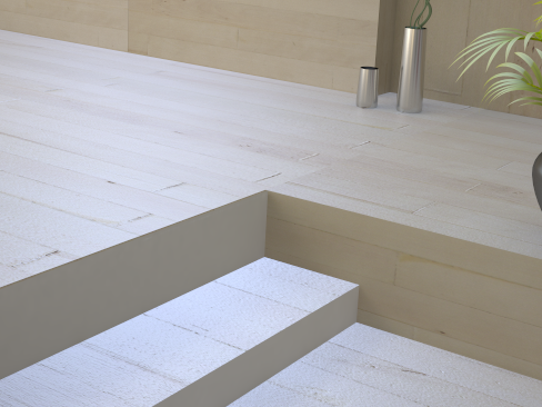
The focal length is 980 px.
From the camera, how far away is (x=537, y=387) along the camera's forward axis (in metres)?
2.06

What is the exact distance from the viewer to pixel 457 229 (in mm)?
2179

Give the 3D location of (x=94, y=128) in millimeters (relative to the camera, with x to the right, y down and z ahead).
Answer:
(-514, -221, 2904)

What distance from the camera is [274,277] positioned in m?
2.32

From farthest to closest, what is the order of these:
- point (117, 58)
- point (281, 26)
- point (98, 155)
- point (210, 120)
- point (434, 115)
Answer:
point (117, 58) → point (281, 26) → point (434, 115) → point (210, 120) → point (98, 155)

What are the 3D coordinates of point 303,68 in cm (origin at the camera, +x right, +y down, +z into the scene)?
(12, -51, 371)

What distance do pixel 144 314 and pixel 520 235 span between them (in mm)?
832

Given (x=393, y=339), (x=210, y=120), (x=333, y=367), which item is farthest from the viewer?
(x=210, y=120)

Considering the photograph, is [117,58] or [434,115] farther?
[117,58]

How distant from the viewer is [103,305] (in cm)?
199

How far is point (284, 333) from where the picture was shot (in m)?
2.06

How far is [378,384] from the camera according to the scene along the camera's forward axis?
205cm

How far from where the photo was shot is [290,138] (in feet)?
9.53

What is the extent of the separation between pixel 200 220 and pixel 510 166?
0.99 meters

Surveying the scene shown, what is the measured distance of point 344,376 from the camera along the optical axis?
207 centimetres

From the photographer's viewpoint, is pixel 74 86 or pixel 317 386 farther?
pixel 74 86

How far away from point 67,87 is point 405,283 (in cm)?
169

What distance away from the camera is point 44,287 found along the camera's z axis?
6.07ft

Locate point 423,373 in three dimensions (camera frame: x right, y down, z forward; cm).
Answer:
(32, 36, 210)

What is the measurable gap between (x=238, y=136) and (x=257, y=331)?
0.98 metres

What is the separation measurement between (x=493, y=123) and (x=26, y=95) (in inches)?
61.3

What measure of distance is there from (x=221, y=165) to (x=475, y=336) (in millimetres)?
822
